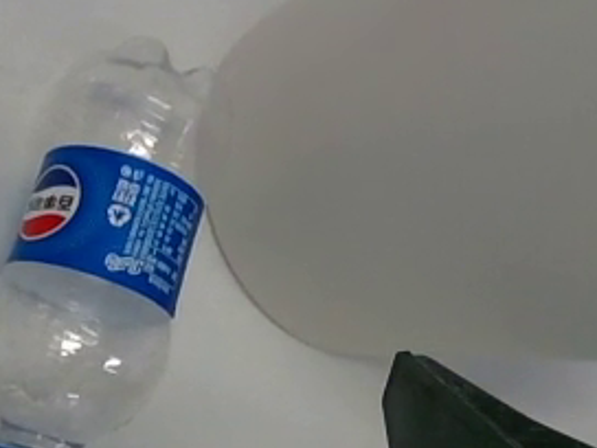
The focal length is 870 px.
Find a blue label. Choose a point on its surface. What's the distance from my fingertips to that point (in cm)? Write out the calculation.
Where the fingertips would meet: at (149, 368), depth ≈ 14.9 cm
Blue label: at (108, 214), depth ≈ 26.2 cm
Forward = object depth - fingertip depth = 26.2 - 14.9 = 11.3 cm
Right of the fingertips ≈ -1.7 cm
Down from the fingertips ≈ -3.4 cm
Total distance = √(forward² + right² + down²) = √(11.3² + (-1.7)² + (-3.4)²) = 11.9 cm
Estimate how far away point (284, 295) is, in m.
0.332
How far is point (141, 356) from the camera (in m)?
0.266
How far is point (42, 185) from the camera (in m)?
0.275
